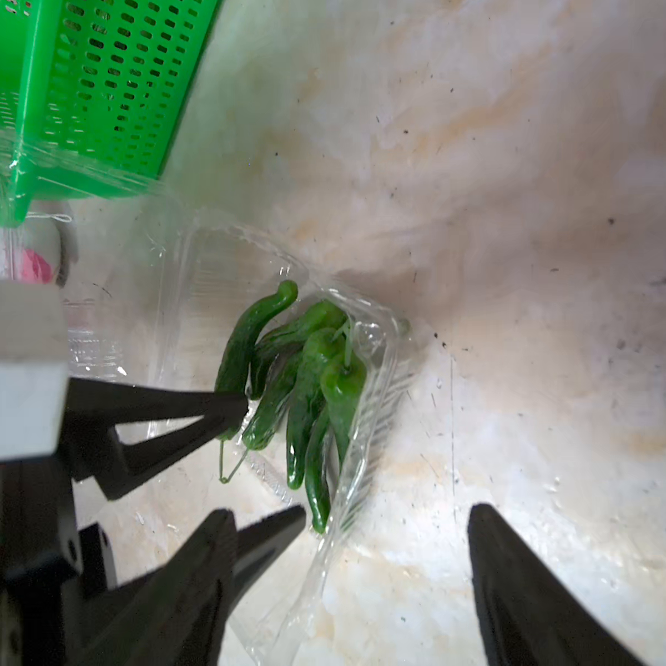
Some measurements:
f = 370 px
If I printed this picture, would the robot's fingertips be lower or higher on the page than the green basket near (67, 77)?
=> In the picture, the robot's fingertips appear lower than the green basket near (67, 77).
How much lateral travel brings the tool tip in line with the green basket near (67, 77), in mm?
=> About 157 mm to the left.
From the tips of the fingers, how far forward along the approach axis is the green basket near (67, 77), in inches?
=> Something like 7.1 in.
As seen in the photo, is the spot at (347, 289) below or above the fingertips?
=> The spot at (347, 289) appears above the fingertips in the photo.
